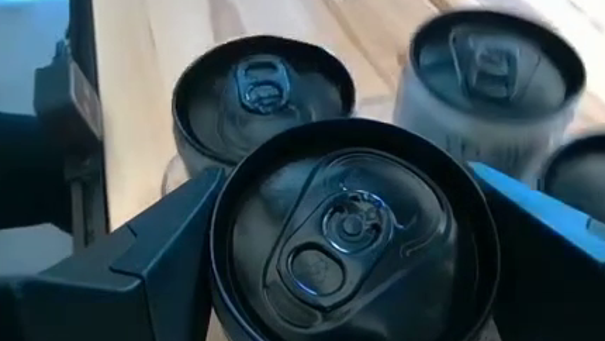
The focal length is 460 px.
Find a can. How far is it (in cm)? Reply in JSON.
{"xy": [493, 78], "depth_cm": 13.9}
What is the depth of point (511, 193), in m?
0.086
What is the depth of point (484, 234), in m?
0.089
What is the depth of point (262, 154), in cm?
9.6
